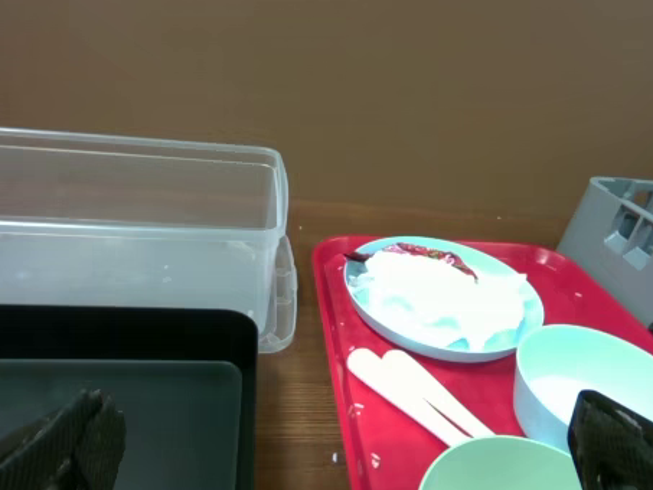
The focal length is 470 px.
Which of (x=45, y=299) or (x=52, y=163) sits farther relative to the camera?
(x=52, y=163)

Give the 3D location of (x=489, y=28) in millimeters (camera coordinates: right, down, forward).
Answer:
(195, -259, 550)

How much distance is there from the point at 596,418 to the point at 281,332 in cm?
30.8

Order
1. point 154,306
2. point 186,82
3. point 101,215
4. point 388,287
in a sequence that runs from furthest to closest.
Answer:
1. point 186,82
2. point 101,215
3. point 388,287
4. point 154,306

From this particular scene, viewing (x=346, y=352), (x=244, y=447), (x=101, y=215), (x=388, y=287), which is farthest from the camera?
(x=101, y=215)

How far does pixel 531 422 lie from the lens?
0.289m

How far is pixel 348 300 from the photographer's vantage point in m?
0.427

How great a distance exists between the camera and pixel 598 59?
577 mm

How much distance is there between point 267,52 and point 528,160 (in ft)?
1.220

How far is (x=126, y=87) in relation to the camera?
1.812 ft

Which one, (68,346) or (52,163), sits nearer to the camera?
(68,346)

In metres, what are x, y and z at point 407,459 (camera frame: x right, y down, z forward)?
(0.050, 0.133, 0.286)

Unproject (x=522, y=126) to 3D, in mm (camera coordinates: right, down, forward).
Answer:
(259, -157, 608)

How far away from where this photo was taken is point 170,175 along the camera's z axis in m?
0.466

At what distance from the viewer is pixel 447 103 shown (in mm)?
588

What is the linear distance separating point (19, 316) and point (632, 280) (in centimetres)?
51.9

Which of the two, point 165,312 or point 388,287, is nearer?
point 165,312

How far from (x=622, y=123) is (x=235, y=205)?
20.75 inches

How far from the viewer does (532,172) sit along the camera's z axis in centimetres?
64.0

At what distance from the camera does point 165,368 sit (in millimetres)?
333

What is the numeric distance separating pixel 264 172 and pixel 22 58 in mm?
312

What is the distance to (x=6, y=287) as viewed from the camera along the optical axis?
31.3 cm

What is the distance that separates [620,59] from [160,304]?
61.6cm
